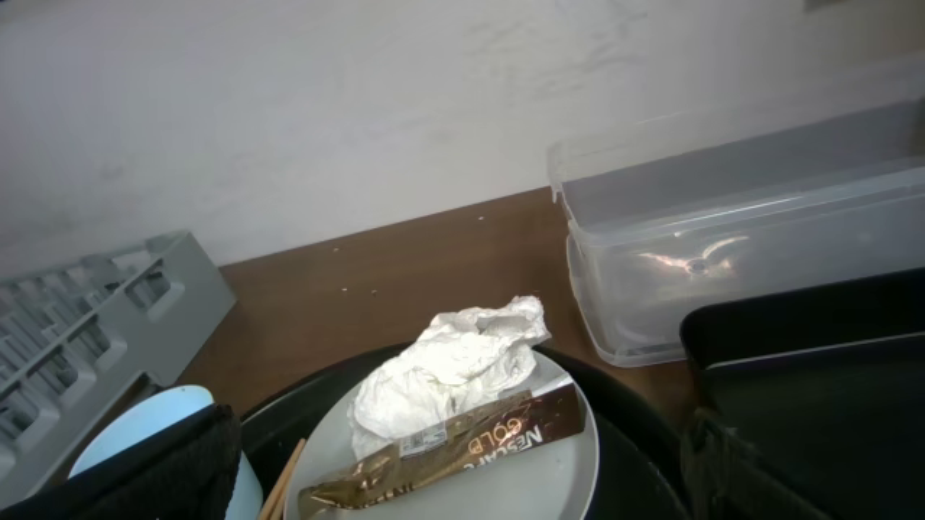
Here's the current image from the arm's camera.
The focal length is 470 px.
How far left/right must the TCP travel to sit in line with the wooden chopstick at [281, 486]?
left by 11.8 cm
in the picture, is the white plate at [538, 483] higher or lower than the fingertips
lower
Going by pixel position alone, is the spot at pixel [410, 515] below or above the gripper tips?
below
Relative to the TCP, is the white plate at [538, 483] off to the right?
yes
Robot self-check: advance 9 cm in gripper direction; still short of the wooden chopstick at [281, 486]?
yes
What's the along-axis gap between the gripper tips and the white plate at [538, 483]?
11.2 cm
